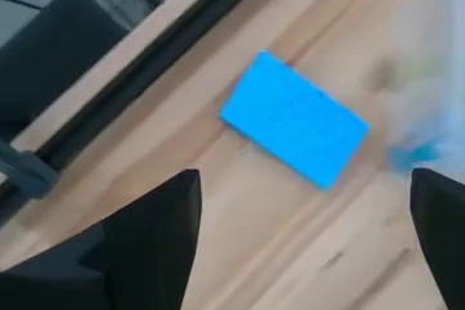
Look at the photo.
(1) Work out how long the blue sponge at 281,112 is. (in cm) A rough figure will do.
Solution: around 11 centimetres
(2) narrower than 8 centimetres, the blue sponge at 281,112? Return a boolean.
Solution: true
